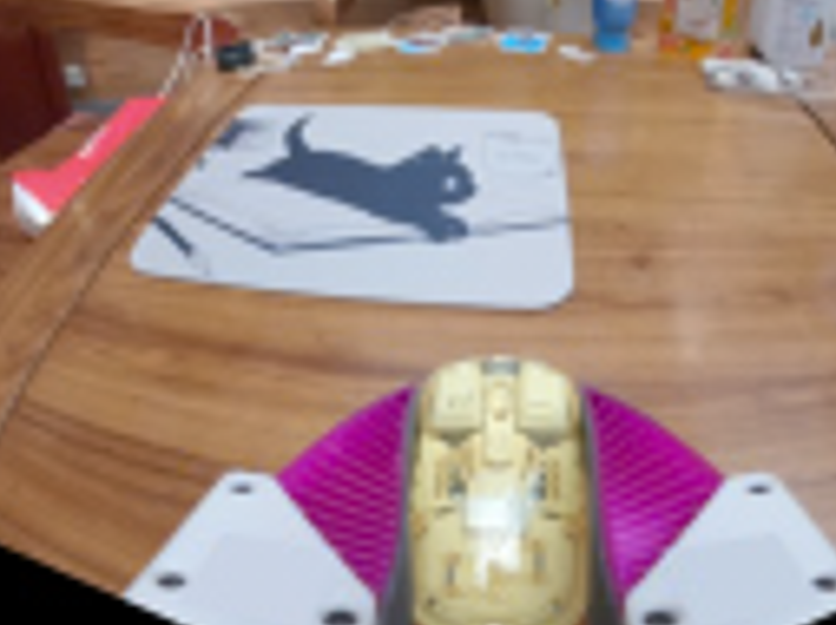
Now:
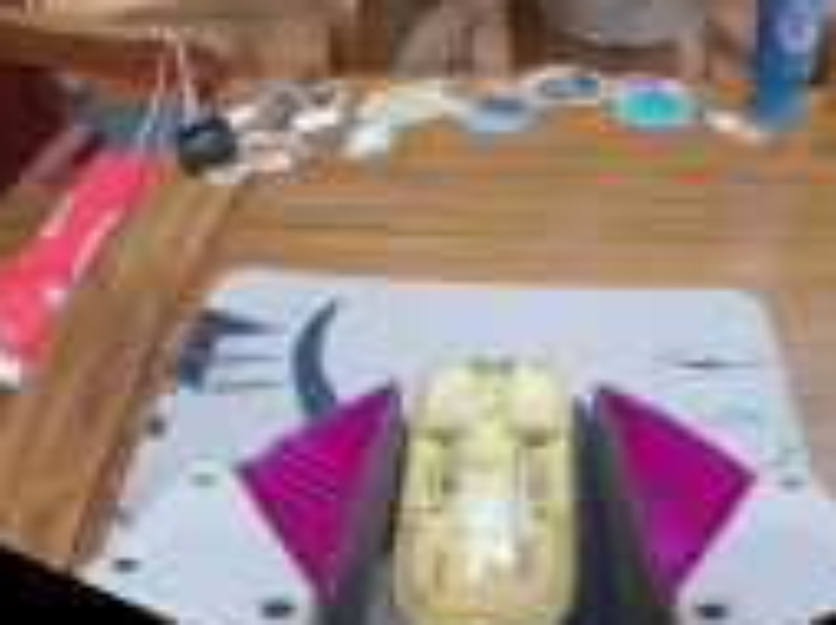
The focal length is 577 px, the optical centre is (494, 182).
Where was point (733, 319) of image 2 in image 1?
[536, 125]
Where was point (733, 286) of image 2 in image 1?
[542, 114]
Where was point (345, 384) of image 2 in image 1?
[313, 144]
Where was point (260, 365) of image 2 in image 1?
[266, 140]
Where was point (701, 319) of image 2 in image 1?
[516, 124]
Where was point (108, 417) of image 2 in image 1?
[168, 168]
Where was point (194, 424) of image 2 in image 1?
[223, 163]
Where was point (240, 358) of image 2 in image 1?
[254, 138]
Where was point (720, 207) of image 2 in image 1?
[548, 85]
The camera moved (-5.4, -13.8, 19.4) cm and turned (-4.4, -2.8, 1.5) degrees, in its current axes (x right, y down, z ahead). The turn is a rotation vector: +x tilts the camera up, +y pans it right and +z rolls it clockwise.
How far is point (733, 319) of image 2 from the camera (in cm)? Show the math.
Match in image 1: (536, 125)
Lens distortion: too large to triangulate
Depth by eye: about 23.4 cm
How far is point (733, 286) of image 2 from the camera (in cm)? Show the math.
Match in image 1: (542, 114)
Lens distortion: too large to triangulate
Depth by eye: about 25.1 cm
